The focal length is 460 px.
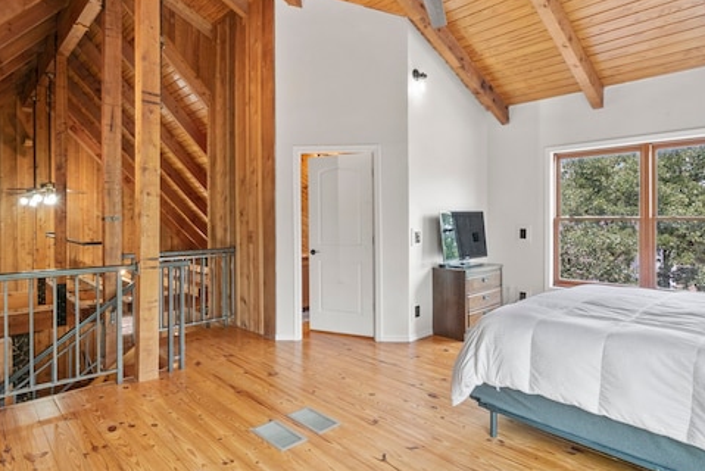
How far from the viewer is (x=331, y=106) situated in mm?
4593

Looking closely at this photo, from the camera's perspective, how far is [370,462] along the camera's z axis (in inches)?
95.5

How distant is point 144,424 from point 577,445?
2495mm

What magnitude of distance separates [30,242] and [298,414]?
753 cm

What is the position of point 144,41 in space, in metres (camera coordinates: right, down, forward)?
(-1.54, -1.44, 3.28)

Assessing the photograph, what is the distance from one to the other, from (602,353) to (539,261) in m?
3.43

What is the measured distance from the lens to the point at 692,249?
15.0ft

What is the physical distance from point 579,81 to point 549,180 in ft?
3.88

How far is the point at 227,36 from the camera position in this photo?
5.06 metres

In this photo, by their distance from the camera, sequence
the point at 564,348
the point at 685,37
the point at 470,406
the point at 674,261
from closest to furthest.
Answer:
the point at 564,348 → the point at 470,406 → the point at 685,37 → the point at 674,261

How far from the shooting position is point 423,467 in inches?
94.2

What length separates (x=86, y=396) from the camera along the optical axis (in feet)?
10.3

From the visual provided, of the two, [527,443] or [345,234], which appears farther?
[345,234]

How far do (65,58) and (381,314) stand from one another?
199 inches

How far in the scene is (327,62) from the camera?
457 cm

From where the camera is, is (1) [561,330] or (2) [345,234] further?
(2) [345,234]

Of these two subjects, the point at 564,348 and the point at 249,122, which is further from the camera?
the point at 249,122

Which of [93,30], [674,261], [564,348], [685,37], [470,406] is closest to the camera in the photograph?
[564,348]

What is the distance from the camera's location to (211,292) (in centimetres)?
524

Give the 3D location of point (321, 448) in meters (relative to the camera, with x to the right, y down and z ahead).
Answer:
(-0.17, 1.15, 2.56)

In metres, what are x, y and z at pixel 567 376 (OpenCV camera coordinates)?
(1.03, 0.67, 2.28)

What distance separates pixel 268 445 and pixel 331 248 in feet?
8.41

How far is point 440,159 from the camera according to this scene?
501 cm
